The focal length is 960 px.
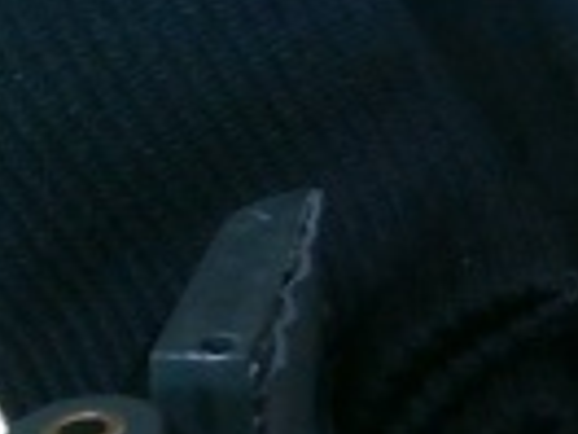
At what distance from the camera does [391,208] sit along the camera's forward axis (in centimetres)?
10.1

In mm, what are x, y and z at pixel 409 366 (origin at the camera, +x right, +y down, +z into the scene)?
(12, 15, 94)

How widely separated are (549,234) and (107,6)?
55mm

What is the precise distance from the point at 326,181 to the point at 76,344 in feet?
0.112

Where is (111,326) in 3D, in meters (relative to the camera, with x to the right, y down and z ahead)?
(-0.019, 0.012, 0.111)

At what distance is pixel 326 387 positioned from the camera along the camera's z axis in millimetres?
92

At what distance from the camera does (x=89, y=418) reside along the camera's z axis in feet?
0.238

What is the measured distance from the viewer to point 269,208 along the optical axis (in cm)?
9.5

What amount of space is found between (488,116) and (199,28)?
0.111 feet

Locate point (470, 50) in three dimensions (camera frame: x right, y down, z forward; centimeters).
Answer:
(2.1, -1.9, 10.9)

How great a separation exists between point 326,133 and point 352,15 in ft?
0.045

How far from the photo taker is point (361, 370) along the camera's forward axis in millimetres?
95

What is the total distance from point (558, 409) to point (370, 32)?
46 mm

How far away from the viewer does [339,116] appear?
10.6cm

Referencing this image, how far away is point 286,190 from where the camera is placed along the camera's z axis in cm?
10.6

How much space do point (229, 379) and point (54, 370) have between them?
4.9 cm

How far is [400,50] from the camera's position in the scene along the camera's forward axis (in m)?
0.107

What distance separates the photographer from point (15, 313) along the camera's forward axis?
0.376ft
